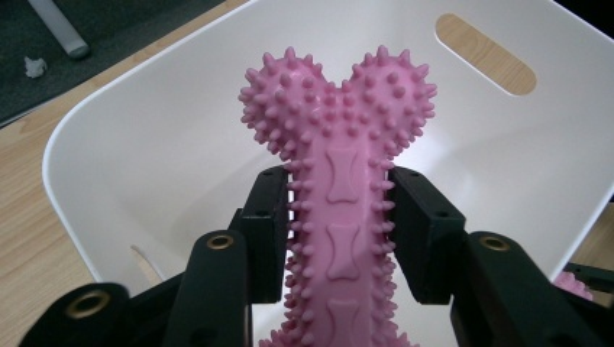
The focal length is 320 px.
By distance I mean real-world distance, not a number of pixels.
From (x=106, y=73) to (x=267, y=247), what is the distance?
337 mm

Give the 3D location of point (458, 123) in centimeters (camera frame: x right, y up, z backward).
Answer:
(13.2, 4.4, -27.5)

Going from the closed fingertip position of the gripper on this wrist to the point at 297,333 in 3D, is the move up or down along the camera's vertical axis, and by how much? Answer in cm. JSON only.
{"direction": "down", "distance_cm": 3.1}

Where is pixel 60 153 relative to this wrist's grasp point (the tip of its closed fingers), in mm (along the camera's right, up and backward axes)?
(-110, 16, -13)

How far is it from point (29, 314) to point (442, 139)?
363 mm

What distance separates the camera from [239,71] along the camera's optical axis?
191 mm

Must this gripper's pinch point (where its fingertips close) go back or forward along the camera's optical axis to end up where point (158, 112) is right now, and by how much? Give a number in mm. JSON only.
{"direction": "forward", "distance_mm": 54}

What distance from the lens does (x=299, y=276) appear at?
0.078 metres

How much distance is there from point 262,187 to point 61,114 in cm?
30.8

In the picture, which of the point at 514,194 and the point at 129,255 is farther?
the point at 514,194

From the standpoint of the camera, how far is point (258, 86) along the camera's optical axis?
0.087 meters

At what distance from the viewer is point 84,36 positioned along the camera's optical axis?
117.7cm

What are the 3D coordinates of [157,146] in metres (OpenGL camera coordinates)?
(-0.088, 0.016, -0.184)

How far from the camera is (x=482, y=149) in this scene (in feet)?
0.879

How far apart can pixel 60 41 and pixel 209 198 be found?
1261 millimetres

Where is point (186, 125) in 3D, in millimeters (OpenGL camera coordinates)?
(-73, 30, -190)

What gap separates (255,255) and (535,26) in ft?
0.711

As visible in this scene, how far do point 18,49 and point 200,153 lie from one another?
1403 mm

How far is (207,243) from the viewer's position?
0.067m

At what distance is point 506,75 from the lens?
34.7 cm

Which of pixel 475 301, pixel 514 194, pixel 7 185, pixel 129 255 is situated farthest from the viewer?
pixel 7 185

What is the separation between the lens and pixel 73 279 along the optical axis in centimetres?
24.0

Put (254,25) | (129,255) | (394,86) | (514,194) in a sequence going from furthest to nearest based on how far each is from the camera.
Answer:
1. (514,194)
2. (254,25)
3. (129,255)
4. (394,86)

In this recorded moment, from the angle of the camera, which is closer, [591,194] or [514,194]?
[591,194]

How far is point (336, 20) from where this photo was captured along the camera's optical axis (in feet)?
0.727

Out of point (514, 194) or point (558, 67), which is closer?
point (558, 67)

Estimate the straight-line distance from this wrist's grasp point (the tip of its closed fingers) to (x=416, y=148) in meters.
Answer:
0.211
